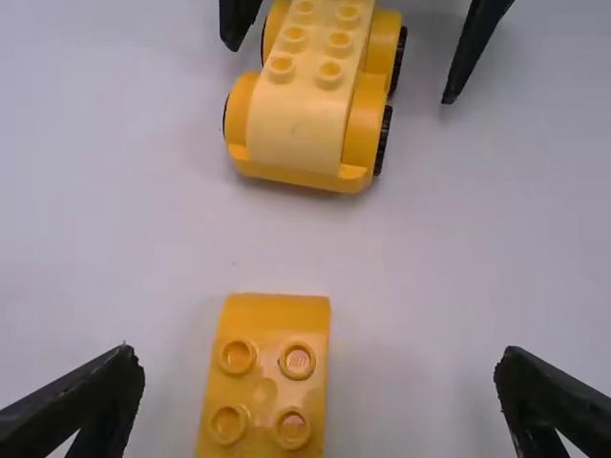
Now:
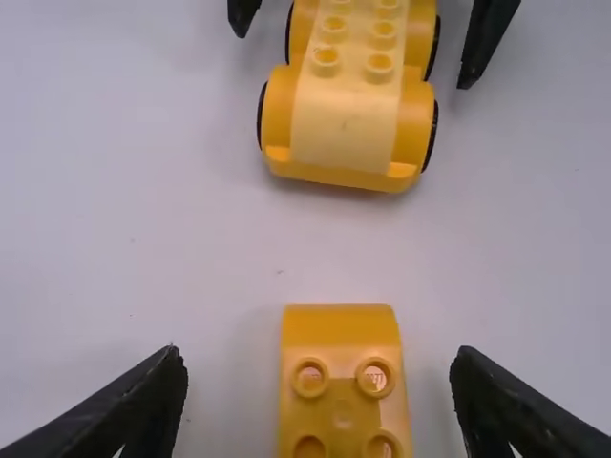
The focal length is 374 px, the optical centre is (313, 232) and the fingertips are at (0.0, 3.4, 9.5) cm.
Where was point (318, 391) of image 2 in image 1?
[243, 368]
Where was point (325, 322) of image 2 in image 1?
[261, 308]
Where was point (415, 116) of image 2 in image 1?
[365, 121]
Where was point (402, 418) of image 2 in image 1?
[320, 398]
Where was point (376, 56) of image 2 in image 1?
[327, 64]
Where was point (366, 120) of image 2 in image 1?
[314, 124]
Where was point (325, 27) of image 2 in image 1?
[286, 37]
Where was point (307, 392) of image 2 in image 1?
[233, 369]
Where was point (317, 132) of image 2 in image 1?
[270, 134]
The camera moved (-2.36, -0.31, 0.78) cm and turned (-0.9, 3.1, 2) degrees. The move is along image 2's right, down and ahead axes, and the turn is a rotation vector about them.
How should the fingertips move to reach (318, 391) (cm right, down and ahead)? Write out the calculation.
Match in image 1: (243, 368)
Lens distortion: small
Without the rotation = (243, 368) rotated by (0.9, -3.1, -2) degrees = (227, 366)
Parallax in x = 227 - 318 = -91 px
Pixels from centre = 227 - 313 = -86 px
Depth = (focal length * move right - pixels from centre * move ahead) / parallax = (374 * (-2.36) - (-86) * 0.78) / (-91) = (-882.64 - (-67.08)) / (-91) = -815.56 / (-91) = 9.0 cm
Right of the camera = (x - centre x) * depth / focal length = (318 - 313) * 9.0 / 374 = 0.1 cm
Down from the camera = (y - centre y) * depth / focal length = (391 - 232) * 9.0 / 374 = 3.8 cm
From the fingertips = (right, down, depth) - fingertips = (0.1, 3.8, 9.0) - (0.0, 3.4, 9.5) = (0.1, 0.4, -0.5) cm
Is that point where the fingertips would close? yes
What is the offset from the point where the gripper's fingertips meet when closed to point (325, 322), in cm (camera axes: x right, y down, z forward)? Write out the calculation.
Match in image 1: (261, 308)
Lens distortion: small
Without the rotation = (261, 308) rotated by (0.9, -3.1, -2) degrees = (243, 305)
Parallax in x = 243 - 325 = -82 px
Pixels from centre = 243 - 313 = -70 px
Depth = (focal length * move right - pixels from centre * move ahead) / parallax = (374 * (-2.36) - (-70) * 0.78) / (-82) = (-882.64 - (-54.6)) / (-82) = -828.04 / (-82) = 10.1 cm
Right of the camera = (x - centre x) * depth / focal length = (325 - 313) * 10.1 / 374 = 0.3 cm
Down from the camera = (y - centre y) * depth / focal length = (322 - 232) * 10.1 / 374 = 2.4 cm
From the fingertips = (right, down, depth) - fingertips = (0.3, 2.4, 10.1) - (0.0, 3.4, 9.5) = (0.3, -1.0, 0.6) cm
Is that point where the fingertips would close? maybe
